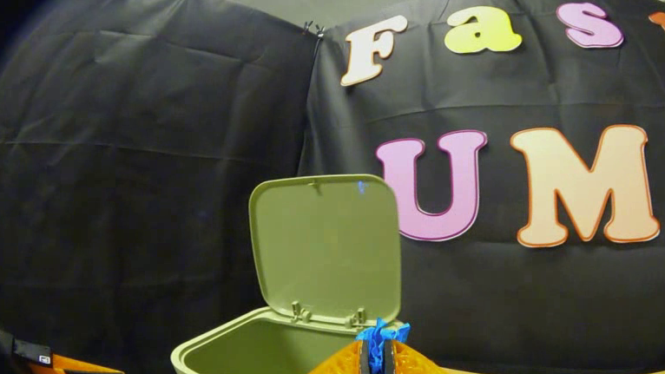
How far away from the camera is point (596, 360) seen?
30.1 centimetres

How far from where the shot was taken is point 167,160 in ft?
2.763

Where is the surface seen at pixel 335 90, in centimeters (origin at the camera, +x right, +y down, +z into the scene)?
(0.2, -42.7, 105.8)

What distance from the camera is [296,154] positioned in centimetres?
110.0

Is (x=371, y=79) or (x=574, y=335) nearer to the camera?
(x=574, y=335)

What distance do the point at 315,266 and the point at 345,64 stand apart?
100.0cm

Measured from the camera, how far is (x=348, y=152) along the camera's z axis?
36.85 inches

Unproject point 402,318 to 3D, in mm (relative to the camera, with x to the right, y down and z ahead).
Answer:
(184, 396, 678)

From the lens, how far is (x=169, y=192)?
0.830 m

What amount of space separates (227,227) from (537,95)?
3.237ft

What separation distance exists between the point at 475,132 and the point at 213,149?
2.577 feet

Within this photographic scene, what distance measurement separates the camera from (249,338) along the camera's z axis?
305 millimetres

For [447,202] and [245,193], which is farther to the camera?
[245,193]

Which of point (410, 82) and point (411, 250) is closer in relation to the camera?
point (411, 250)

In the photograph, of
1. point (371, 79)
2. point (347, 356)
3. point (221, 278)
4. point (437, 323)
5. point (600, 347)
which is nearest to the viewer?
point (347, 356)

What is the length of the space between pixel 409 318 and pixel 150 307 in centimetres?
84.0

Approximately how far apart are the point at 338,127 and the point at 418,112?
305mm

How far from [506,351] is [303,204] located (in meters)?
0.608

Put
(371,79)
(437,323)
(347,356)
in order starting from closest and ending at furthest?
(347,356), (437,323), (371,79)

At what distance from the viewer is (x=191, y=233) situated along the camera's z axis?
824 millimetres

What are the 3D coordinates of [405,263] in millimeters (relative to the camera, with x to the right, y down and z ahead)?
(192, 224, 709)

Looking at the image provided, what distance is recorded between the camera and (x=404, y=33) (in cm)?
90.3

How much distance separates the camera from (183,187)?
84.5 cm
